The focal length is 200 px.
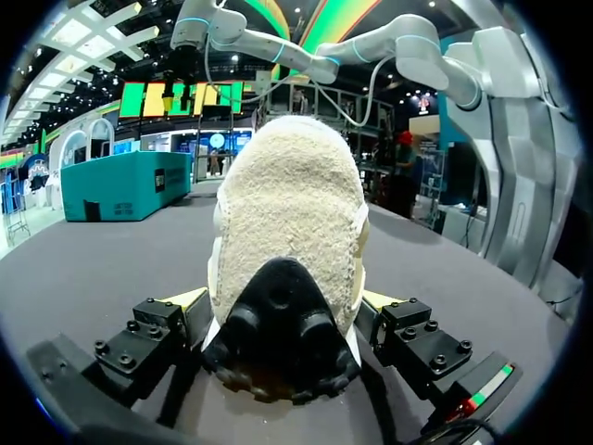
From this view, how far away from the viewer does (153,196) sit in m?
0.36

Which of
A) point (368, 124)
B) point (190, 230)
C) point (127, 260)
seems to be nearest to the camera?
point (127, 260)

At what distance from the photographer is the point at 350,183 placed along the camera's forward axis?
2.47 inches

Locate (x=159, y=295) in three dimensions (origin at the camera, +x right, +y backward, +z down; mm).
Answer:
(-114, -135, 64)

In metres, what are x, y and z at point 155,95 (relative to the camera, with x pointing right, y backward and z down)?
(-4.186, -4.011, -3.931)

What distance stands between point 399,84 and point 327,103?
312.4 centimetres

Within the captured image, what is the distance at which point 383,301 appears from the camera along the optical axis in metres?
0.09

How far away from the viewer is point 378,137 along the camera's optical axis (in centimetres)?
233.9

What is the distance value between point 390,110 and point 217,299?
120.17 inches

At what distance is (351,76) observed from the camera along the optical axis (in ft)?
12.02

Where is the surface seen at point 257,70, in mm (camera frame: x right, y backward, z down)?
(-932, -4242, -4229)

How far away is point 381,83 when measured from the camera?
11.851ft

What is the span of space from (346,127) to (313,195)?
2.59 meters

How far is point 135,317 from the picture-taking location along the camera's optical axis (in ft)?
0.19

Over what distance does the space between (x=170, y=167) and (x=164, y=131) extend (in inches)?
234.86

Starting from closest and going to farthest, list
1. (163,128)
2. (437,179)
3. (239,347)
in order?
1. (239,347)
2. (437,179)
3. (163,128)

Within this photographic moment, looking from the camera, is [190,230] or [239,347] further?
[190,230]

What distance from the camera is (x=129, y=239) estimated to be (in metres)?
0.23

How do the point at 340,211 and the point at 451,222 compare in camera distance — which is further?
the point at 451,222

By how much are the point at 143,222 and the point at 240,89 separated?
17.961 feet

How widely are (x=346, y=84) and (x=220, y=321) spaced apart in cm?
529.4

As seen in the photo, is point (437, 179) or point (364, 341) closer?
point (364, 341)

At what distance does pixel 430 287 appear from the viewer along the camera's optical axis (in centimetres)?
16.3
